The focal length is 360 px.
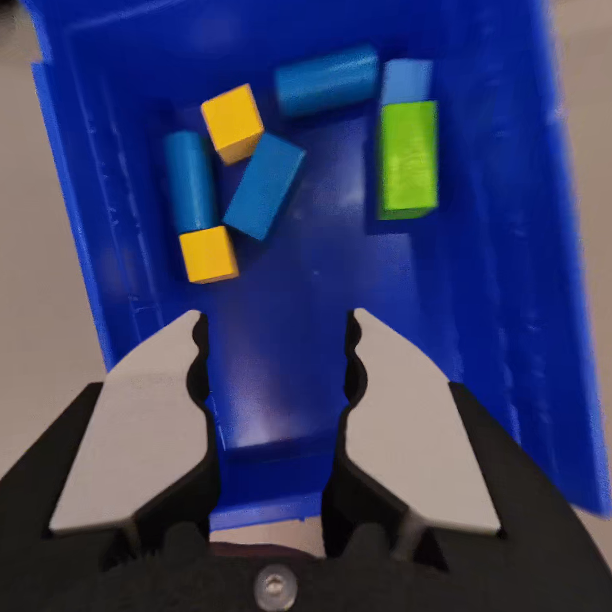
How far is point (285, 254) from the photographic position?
0.846ft

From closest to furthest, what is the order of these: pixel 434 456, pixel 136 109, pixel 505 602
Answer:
pixel 505 602, pixel 434 456, pixel 136 109

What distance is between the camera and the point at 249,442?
10.24 inches

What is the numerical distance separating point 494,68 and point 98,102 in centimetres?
20.0

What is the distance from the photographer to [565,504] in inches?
2.51

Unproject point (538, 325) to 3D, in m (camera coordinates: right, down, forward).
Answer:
(0.113, 0.011, 0.184)

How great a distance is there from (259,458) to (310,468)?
43 mm

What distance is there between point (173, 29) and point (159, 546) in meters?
0.24

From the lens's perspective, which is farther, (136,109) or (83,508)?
(136,109)

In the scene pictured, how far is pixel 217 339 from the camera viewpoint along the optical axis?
25.9cm

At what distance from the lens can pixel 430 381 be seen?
92 millimetres

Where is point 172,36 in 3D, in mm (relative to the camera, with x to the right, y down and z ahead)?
(-73, -142, 201)

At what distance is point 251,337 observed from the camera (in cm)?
25.8

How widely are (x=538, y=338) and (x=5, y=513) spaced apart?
21.3 centimetres

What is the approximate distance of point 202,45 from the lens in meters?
0.21

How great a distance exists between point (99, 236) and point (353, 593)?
17.8 centimetres

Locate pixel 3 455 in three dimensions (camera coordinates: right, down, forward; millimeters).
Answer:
(-246, 122, 260)

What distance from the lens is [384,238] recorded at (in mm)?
258

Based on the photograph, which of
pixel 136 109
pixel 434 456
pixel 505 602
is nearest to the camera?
pixel 505 602

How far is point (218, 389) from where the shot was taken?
259mm

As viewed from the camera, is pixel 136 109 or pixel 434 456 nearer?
pixel 434 456

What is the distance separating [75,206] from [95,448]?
130 millimetres

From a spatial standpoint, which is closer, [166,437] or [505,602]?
[505,602]
